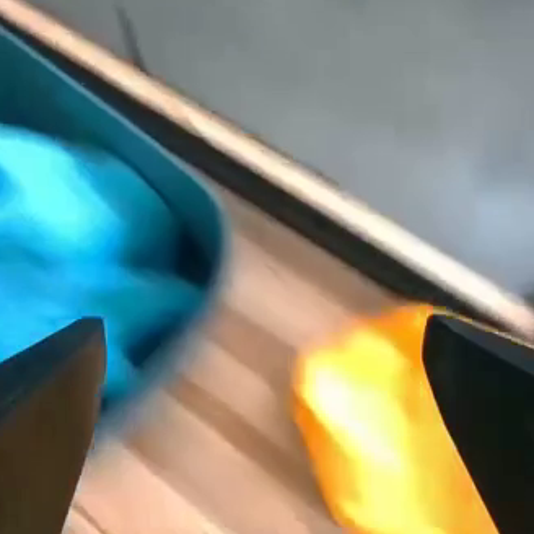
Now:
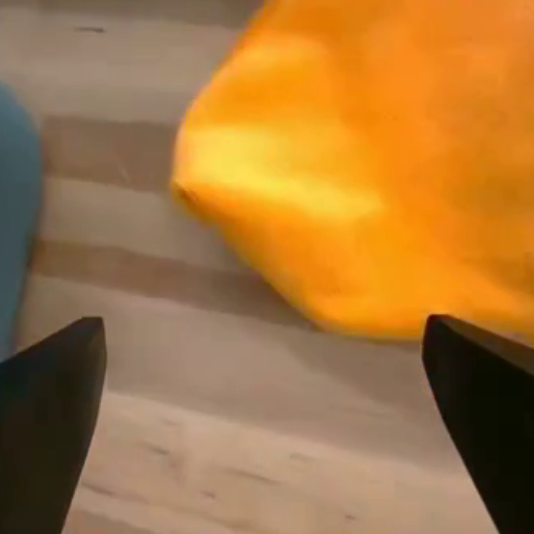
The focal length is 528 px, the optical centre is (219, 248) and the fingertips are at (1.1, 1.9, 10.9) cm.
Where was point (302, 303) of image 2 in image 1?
[331, 498]
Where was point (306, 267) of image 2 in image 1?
[344, 478]
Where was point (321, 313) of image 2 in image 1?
[340, 510]
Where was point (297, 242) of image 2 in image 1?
[347, 461]
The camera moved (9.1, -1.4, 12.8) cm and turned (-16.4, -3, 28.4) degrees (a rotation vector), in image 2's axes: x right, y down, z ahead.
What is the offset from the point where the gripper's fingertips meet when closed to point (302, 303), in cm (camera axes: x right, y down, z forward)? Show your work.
Match in image 1: (331, 498)
Lens distortion: small
Corrected for the turn = (331, 498) rotated by (16.4, 3, -28.4) degrees = (415, 256)
Shift in x = 415 - 302 = 113 px
Pixels from centre = 415 - 219 = 196 px
Depth = (focal length * move right - pixels from centre * move ahead) / shift = (528 * 9.1 - 196 * 12.8) / 113 = (4804.8 - 2508.8) / 113 = 2296 / 113 = 20.3 cm
Right of the camera = (x - centre x) * depth / focal length = (302 - 219) * 20.3 / 528 = 3.2 cm
Down from the camera = (y - centre y) * depth / focal length = (303 - 248) * 20.3 / 528 = 2.1 cm
From the fingertips = (right, down, depth) - fingertips = (3.2, 2.1, 20.3) - (1.1, 1.9, 10.9) = (2.1, 0.2, 9.4) cm
Is that point where the fingertips would close? no
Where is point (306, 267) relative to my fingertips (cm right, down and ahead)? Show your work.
Match in image 1: (344, 478)
Lens distortion: small
Corrected for the turn = (344, 478) rotated by (16.4, 3, -28.4) degrees = (419, 235)
Shift in x = 419 - 306 = 113 px
Pixels from centre = 419 - 219 = 200 px
Depth = (focal length * move right - pixels from centre * move ahead) / shift = (528 * 9.1 - 200 * 12.8) / 113 = (4804.8 - 2560) / 113 = 2244.8 / 113 = 19.9 cm
Right of the camera = (x - centre x) * depth / focal length = (306 - 219) * 19.9 / 528 = 3.3 cm
Down from the camera = (y - centre y) * depth / focal length = (267 - 248) * 19.9 / 528 = 0.7 cm
From the fingertips = (right, down, depth) - fingertips = (3.3, 0.7, 19.9) - (1.1, 1.9, 10.9) = (2.2, -1.2, 9.0) cm
Is that point where the fingertips would close? no
